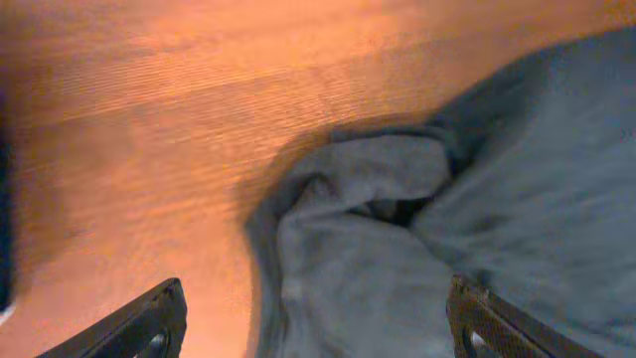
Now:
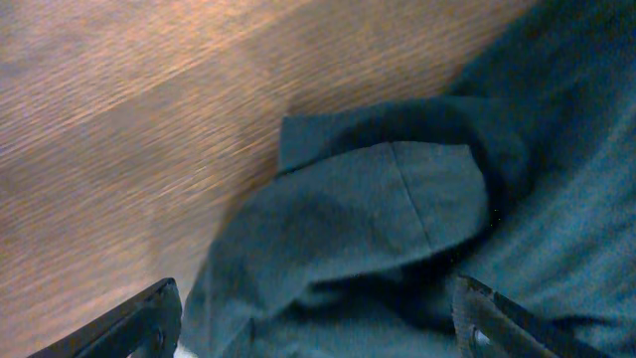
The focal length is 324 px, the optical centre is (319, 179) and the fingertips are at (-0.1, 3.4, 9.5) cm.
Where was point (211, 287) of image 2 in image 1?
[270, 199]
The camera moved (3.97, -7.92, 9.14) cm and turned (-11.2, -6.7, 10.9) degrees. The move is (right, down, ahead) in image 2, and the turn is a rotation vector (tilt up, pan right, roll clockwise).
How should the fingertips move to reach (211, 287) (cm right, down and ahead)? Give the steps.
In image 1: (270, 199)
Lens distortion: small
Without the rotation = (270, 199) rotated by (11.2, 6.7, -10.9) degrees = (307, 141)
Disparity in y = 141 - 287 = -146 px
Pixels from centre = 141 - 179 = -38 px
Depth = (focal length * move down - pixels from centre * move ahead) / disparity = (324 * (-7.92) - (-38) * 9.14) / (-146) = (-2566.08 - (-347.32)) / (-146) = -2218.76 / (-146) = 15.2 cm
Right of the camera = (x - centre x) * depth / focal length = (211 - 319) * 15.2 / 324 = -5.1 cm
Down from the camera = (y - centre y) * depth / focal length = (287 - 179) * 15.2 / 324 = 5.1 cm
From the fingertips = (right, down, depth) - fingertips = (-5.1, 5.1, 15.2) - (-0.1, 3.4, 9.5) = (-5.0, 1.7, 5.7) cm
Between the fingers? no
